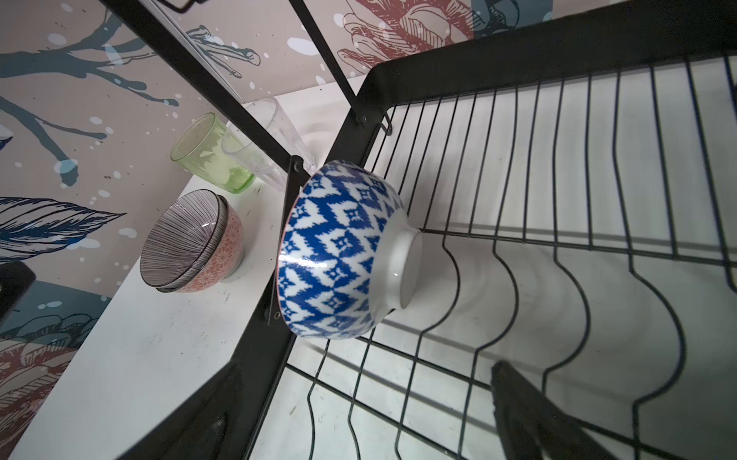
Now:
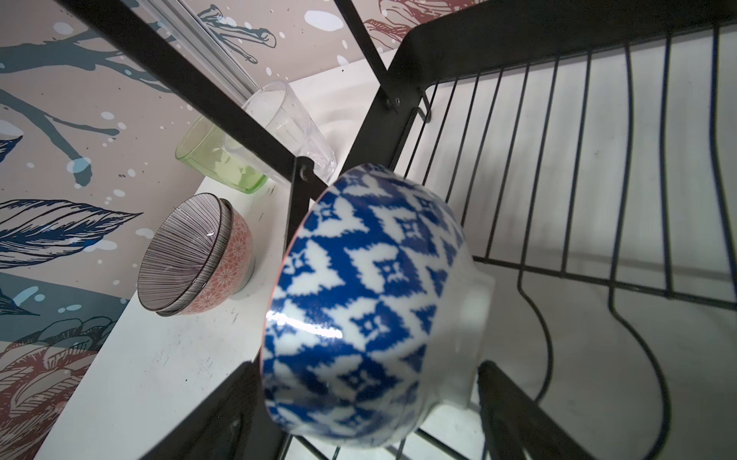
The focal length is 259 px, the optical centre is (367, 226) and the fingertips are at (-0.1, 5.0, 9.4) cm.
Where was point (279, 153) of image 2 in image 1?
[278, 152]
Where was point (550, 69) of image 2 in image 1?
[471, 100]
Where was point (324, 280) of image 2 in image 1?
[315, 220]
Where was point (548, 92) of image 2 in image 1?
[469, 116]
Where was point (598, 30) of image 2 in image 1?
[502, 75]
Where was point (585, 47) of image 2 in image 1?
[493, 86]
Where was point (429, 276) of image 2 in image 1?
[375, 220]
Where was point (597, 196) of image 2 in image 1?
[493, 187]
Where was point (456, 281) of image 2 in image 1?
[392, 227]
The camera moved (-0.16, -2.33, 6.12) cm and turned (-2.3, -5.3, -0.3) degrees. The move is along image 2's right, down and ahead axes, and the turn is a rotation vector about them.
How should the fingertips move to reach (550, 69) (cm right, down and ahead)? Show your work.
Match in image 1: (471, 100)
Lens distortion: small
With the camera's turn undone = (471, 100) rotated by (2.3, 5.3, 0.3) degrees = (503, 82)
Disparity in x = 503 - 550 = -47 px
Pixels from centre = 503 - 367 = 136 px
Depth = (focal length × move right - pixels from centre × move ahead) / disparity = (259 × (-0.16) - 136 × 6.12) / (-47) = (-41.44 - 832.32) / (-47) = -873.76 / (-47) = 18.6 cm
Right of the camera ≈ 13.2 cm
Down from the camera ≈ -10.6 cm
Offset = (right, down, depth) - fingertips = (13.2, -10.6, 18.6) - (-0.1, 5.0, 9.4) = (13.3, -15.6, 9.2) cm
Between the fingers? no
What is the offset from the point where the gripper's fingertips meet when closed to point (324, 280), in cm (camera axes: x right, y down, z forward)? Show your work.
Match in image 1: (315, 220)
Lens distortion: small
With the camera's turn undone = (315, 220) rotated by (2.3, 5.3, 0.3) degrees = (340, 210)
Disparity in y = 210 - 280 = -70 px
Pixels from centre = 210 - 226 = -16 px
Depth = (focal length × move down - pixels from centre × move ahead) / disparity = (259 × (-2.33) - (-16) × 6.12) / (-70) = (-603.47 - (-97.92)) / (-70) = -505.55 / (-70) = 7.2 cm
Right of the camera = (x - centre x) × depth / focal length = (324 - 367) × 7.2 / 259 = -1.2 cm
Down from the camera = (y - centre y) × depth / focal length = (280 - 226) × 7.2 / 259 = 1.5 cm
Offset = (right, down, depth) - fingertips = (-1.2, 1.5, 7.2) - (-0.1, 5.0, 9.4) = (-1.1, -3.5, -2.2) cm
Between the fingers? no
